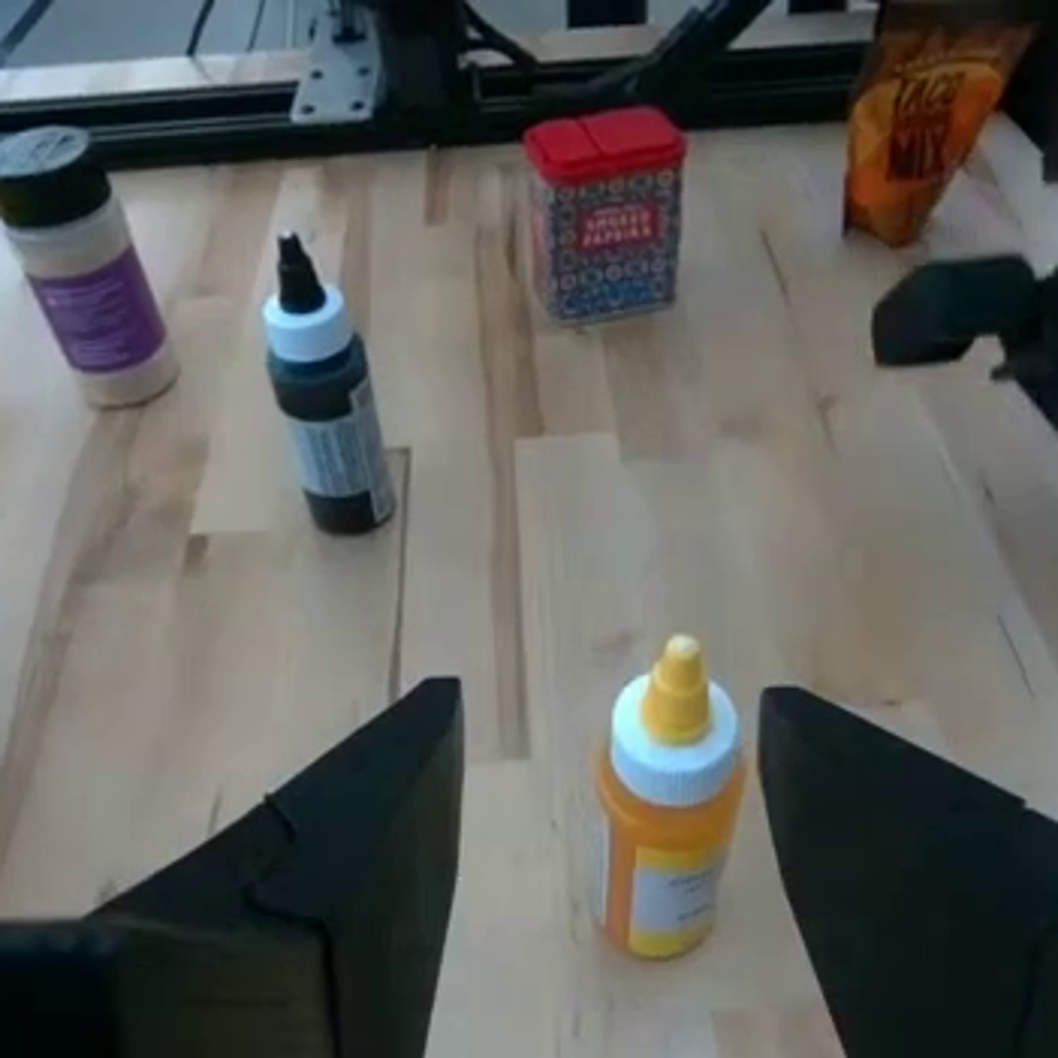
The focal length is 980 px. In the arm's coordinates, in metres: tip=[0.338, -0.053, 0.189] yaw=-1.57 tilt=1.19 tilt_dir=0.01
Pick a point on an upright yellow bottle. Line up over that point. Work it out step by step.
Upright yellow bottle: at (664, 800)
Spot straight below the gripper: below the picture
Offset right in the picture ≈ 0.017 m
Offset up in the picture ≈ 0.051 m
Picture right, in the arm's axes = (cos(yaw), sin(yaw)) = (cos(-1.57), sin(-1.57)) = (0.001, -1.000)
Picture up, in the arm's axes = (-sin(yaw), cos(yaw)) = (1.000, 0.001)
Move = offset right × picture right + offset up × picture up = 0.017 × (0.001, -1.000) + 0.051 × (1.000, 0.001) = (0.051, -0.017) m
Goal = tip + move = (0.338, -0.053) + (0.051, -0.017) = (0.389, -0.070) m
Length of the move = √(0.051² + (-0.017)²) = 0.054 m
Lined up to begin with (within 0.02 m)? 0.054 ≥ 0.02, so no
